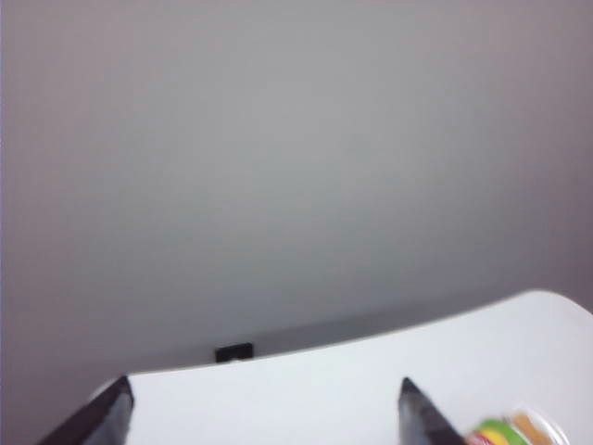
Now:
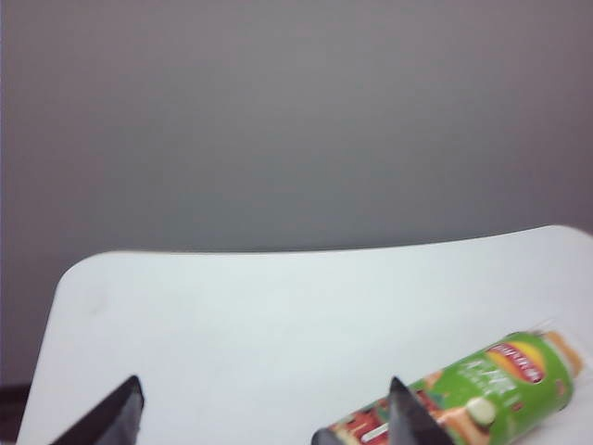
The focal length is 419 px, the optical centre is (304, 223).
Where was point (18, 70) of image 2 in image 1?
[44, 210]
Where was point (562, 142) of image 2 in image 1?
[541, 200]
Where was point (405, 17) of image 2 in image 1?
[374, 119]
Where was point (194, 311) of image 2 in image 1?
[209, 425]
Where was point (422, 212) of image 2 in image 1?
[420, 279]
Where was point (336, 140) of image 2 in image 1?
[329, 226]
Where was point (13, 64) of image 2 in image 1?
[39, 205]
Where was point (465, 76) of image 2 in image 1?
[437, 158]
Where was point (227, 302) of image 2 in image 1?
[238, 413]
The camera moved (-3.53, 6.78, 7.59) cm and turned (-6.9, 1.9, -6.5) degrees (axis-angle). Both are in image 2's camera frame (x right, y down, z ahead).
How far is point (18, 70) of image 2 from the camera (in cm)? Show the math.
In image 1: (44, 210)
Lens distortion: small
Corrected for the turn = (44, 210) rotated by (6.9, -1.9, 6.5) degrees = (26, 127)
Shift in y = 127 - 70 = 57 px
Pixels from centre = 127 - 223 = -96 px
Depth = (focal length * move down - pixels from centre * move ahead) / shift = (419 * 6.78 - (-96) * 7.59) / 57 = (2840.82 - (-728.64)) / 57 = 3569.46 / 57 = 62.6 cm
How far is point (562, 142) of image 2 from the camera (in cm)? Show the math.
In image 1: (541, 200)
Lens distortion: small
Corrected for the turn = (541, 200) rotated by (6.9, -1.9, 6.5) degrees = (529, 176)
Shift in y = 176 - 142 = 34 px
Pixels from centre = 176 - 223 = -47 px
Depth = (focal length * move down - pixels from centre * move ahead) / shift = (419 * 6.78 - (-47) * 7.59) / 34 = (2840.82 - (-356.73)) / 34 = 3197.55 / 34 = 94.0 cm
